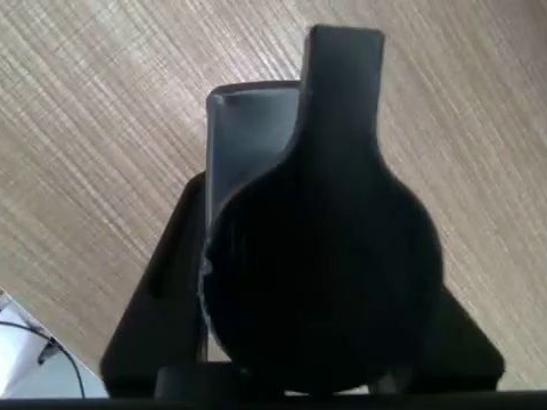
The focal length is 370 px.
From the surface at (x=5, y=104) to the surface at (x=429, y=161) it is 18.3 centimetres.
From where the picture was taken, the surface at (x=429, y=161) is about 17.1 centimetres away.
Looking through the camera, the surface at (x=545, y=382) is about 21.0 centimetres away.
